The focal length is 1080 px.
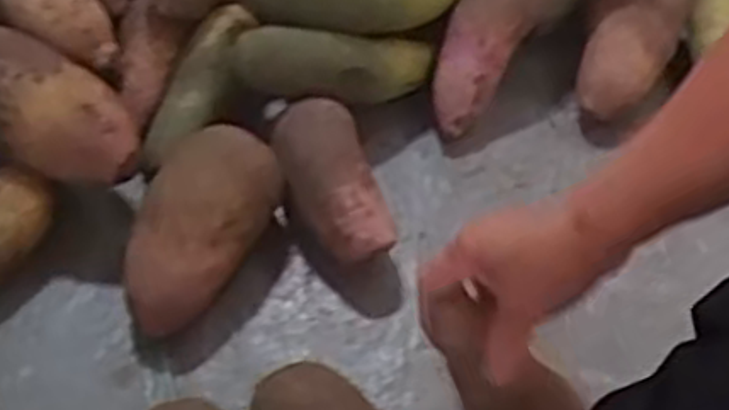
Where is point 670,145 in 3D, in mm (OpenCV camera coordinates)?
(140, -27, 492)

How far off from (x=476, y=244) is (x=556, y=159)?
343mm

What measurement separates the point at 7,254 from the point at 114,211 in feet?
0.290

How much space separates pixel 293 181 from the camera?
852mm

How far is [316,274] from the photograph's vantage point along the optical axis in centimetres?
83.7

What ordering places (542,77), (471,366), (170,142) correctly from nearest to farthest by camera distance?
(471,366)
(170,142)
(542,77)

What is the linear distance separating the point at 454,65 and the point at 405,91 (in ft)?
0.161

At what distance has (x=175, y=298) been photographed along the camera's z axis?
77.1 cm

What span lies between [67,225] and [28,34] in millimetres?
150

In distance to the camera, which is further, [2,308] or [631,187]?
[2,308]

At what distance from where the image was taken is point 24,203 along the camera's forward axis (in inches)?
31.69

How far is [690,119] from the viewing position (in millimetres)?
484

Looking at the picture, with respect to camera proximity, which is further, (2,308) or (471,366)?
(2,308)

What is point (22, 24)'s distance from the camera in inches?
33.89

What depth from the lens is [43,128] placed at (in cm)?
80.1

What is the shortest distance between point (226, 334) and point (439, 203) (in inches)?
8.13

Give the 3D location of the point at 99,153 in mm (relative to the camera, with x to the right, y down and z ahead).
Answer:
(-193, -37, 796)

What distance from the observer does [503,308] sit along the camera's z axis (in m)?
0.571

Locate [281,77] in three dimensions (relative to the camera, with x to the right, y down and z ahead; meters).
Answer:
(-0.065, -0.100, 0.855)

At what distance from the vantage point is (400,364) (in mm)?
777

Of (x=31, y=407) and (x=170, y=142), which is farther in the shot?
(x=170, y=142)

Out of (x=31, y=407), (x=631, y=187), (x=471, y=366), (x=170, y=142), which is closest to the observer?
(x=631, y=187)

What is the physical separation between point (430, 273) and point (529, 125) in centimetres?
34.3
